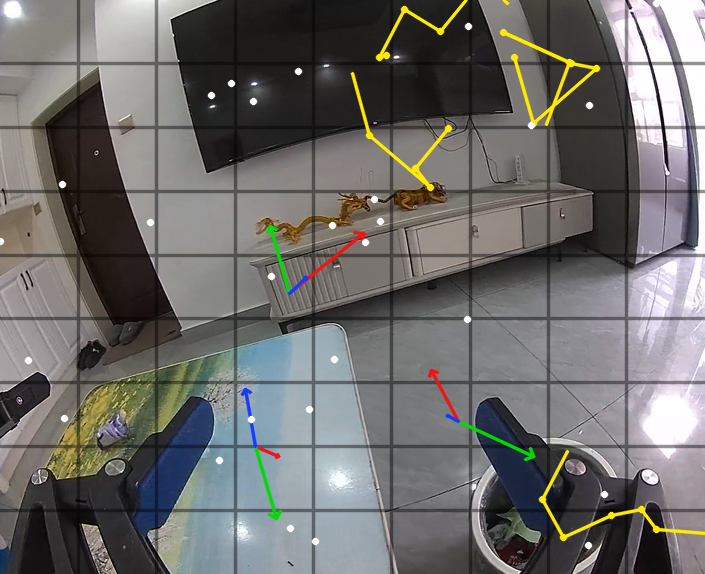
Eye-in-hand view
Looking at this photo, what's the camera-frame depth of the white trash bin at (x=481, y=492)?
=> 0.364 m
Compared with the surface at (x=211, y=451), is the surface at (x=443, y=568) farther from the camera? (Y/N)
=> Y
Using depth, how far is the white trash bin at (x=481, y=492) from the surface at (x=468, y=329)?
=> 0.867 m
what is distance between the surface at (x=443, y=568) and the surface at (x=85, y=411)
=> 0.804 m
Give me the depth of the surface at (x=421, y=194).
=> 1.392 m
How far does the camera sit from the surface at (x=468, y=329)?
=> 1.179 m
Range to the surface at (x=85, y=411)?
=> 0.422 m
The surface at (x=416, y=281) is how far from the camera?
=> 1.384 m
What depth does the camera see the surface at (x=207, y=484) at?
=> 0.265 m
